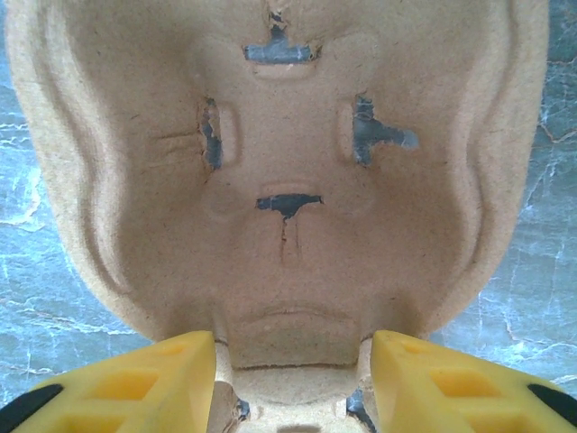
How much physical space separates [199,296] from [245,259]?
1.7 centimetres

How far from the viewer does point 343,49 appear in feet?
0.34

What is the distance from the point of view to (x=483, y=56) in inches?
2.98

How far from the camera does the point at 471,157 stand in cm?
8.3

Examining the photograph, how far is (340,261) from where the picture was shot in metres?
0.10

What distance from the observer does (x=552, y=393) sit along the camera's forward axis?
0.198ft

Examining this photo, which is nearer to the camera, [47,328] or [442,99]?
[442,99]

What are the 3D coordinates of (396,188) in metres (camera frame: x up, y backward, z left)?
(0.008, -0.108, -0.032)

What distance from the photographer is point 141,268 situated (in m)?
0.09

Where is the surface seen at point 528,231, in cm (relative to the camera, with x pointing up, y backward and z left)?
(-0.6, -12.6, -8.5)

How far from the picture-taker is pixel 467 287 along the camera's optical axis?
89 mm

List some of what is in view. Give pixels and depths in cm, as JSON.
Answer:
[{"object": "carrier", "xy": [288, 179], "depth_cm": 11.6}]

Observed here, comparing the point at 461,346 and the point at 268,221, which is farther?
the point at 461,346

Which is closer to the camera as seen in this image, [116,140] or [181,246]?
[116,140]

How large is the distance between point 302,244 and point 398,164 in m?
0.04

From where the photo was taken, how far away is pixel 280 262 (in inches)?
4.06

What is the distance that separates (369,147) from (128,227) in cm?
7.4

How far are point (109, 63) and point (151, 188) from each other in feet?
0.10
